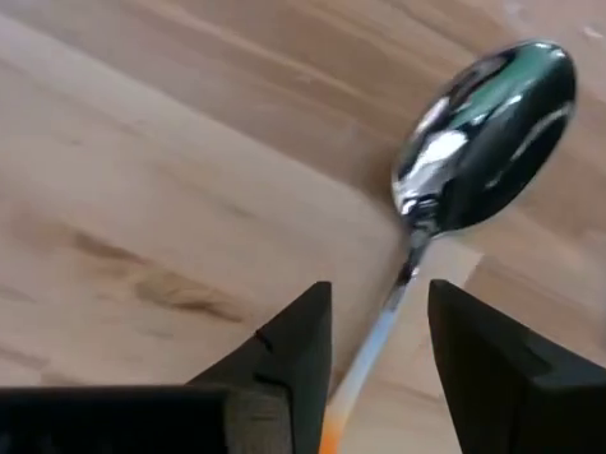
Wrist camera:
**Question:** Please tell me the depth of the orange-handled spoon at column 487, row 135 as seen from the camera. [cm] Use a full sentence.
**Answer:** Relative to the camera, the orange-handled spoon at column 487, row 135 sits at a depth of 10.1 cm.

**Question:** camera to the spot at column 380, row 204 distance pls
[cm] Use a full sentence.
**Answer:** Judging by eye, the spot at column 380, row 204 is 11.8 cm from the camera.

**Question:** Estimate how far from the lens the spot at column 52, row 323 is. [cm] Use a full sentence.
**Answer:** From where the picture was taken, the spot at column 52, row 323 is about 13.4 cm away.

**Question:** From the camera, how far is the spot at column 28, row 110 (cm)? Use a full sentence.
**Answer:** Measured from the camera, the spot at column 28, row 110 is 11.4 cm away.

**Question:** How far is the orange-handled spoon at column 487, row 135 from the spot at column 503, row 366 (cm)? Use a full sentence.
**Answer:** The distance of the orange-handled spoon at column 487, row 135 from the spot at column 503, row 366 is about 6.2 cm.

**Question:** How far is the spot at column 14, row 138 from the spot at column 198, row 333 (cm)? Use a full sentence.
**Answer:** The Euclidean distance from the spot at column 14, row 138 to the spot at column 198, row 333 measures 7.3 cm.

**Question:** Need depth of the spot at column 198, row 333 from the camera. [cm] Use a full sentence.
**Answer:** The estimated depth of the spot at column 198, row 333 from the camera is 13.3 cm.

